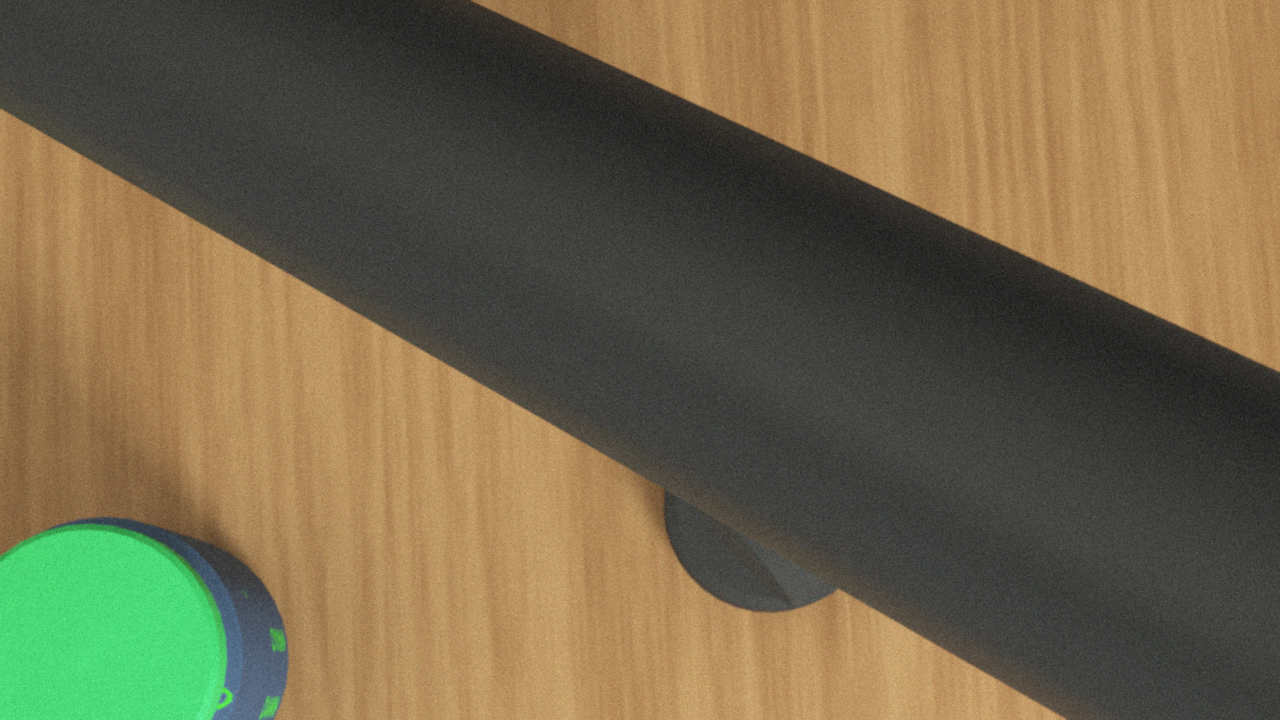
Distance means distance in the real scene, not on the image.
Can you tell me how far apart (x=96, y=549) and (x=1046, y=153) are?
1.207 ft

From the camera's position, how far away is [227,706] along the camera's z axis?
2.053 feet

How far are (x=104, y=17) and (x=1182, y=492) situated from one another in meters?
0.154

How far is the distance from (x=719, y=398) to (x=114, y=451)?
1.789 feet

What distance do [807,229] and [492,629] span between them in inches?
20.17

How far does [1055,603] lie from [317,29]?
11.7 cm

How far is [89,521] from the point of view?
635 mm

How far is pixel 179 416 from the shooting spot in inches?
28.80

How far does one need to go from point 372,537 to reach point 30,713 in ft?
0.500

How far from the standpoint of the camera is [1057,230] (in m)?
0.742

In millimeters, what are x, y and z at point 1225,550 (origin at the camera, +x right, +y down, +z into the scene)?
(57, 18, 195)

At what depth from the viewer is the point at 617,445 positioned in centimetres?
23.9

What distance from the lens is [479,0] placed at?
2.480ft

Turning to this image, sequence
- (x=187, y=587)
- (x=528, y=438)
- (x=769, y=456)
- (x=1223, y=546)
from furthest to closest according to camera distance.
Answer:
(x=528, y=438) → (x=187, y=587) → (x=769, y=456) → (x=1223, y=546)

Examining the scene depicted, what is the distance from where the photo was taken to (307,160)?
0.251 m

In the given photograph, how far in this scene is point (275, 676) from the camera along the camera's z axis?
27.09 inches

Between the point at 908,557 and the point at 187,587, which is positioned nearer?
the point at 908,557

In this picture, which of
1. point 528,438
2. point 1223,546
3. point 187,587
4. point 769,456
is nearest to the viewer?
point 1223,546

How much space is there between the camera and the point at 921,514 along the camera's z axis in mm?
211

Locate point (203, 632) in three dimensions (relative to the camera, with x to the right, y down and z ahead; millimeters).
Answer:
(-132, 83, 611)

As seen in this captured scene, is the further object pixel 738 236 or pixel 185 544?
pixel 185 544

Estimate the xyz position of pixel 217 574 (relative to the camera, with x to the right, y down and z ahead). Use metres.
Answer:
(-0.133, 0.067, 0.635)
